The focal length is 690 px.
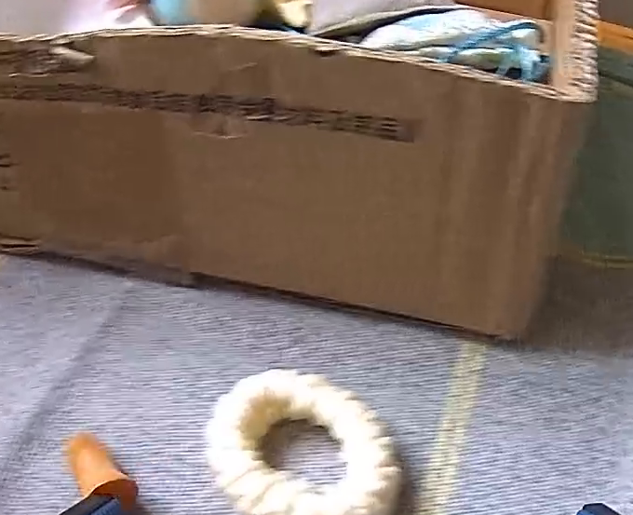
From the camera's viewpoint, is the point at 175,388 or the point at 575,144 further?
the point at 175,388

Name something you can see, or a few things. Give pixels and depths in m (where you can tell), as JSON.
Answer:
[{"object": "cardboard box", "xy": [208, 163], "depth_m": 0.175}, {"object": "small orange cone", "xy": [98, 466], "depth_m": 0.152}, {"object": "cream knitted ring", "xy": [305, 461]}]

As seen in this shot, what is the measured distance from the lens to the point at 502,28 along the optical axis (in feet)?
0.873

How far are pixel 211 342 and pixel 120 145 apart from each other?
6.0 cm

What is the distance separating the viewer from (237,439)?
0.154 metres

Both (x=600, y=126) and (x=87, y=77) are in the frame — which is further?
(x=600, y=126)

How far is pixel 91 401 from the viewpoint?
0.579 feet

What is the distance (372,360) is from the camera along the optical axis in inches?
7.36

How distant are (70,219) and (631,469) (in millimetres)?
175

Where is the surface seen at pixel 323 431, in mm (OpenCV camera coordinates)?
(2, 43, 169)

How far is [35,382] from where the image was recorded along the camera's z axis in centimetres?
18.1

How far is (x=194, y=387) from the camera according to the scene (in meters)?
0.181

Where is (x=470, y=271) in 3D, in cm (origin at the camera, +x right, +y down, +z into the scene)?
(3.9, 0.3, 17.2)

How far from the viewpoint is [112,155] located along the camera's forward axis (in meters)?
0.182

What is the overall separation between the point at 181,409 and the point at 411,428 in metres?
0.060

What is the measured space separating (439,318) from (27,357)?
0.118 metres

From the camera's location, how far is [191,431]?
0.559 ft

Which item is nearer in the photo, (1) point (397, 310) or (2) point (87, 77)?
(2) point (87, 77)
